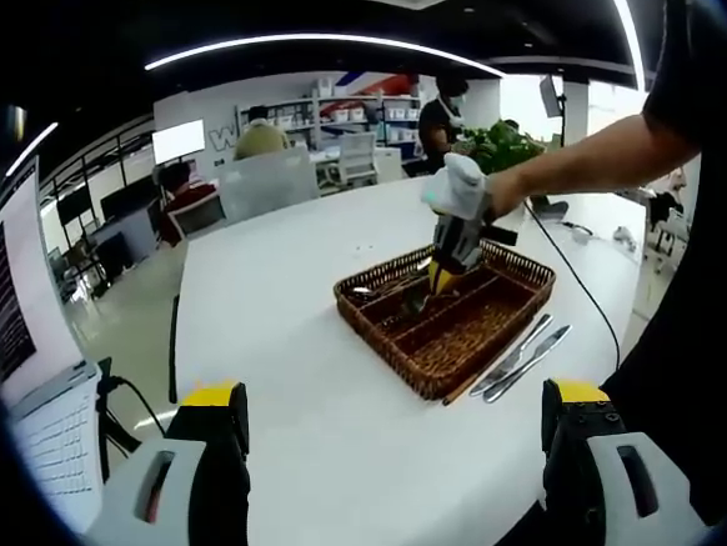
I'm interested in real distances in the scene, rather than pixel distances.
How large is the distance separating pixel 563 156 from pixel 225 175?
119.0 centimetres

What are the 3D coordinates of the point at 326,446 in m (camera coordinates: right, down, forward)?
(-0.045, 0.194, 0.249)

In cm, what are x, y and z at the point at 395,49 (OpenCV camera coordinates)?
(52.3, -451.6, 388.2)

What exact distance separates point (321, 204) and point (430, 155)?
0.94m

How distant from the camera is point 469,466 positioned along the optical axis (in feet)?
0.68

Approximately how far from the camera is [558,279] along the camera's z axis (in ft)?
1.53

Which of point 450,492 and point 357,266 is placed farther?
point 357,266

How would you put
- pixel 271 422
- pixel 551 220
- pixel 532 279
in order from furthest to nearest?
1. pixel 551 220
2. pixel 532 279
3. pixel 271 422

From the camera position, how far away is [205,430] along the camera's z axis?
0.07m

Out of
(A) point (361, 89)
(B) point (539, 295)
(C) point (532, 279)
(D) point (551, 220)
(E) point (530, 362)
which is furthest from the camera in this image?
(A) point (361, 89)

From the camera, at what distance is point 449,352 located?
35.0 cm

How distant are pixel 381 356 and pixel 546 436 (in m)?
0.30

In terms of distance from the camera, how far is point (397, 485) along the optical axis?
20.3 cm

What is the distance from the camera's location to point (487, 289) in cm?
42.5

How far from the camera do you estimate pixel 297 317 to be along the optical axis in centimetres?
45.5

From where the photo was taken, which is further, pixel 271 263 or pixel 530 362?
pixel 271 263

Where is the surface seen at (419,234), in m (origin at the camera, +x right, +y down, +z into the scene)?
(0.153, -0.107, 0.715)

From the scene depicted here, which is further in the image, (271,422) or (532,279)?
(532,279)

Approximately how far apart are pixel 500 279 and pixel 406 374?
9.96 inches

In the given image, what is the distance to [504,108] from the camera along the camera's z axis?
166.73 inches

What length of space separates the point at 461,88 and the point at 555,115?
35.92 inches

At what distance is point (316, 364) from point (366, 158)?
112.66 inches

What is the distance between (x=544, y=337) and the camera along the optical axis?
0.34 metres
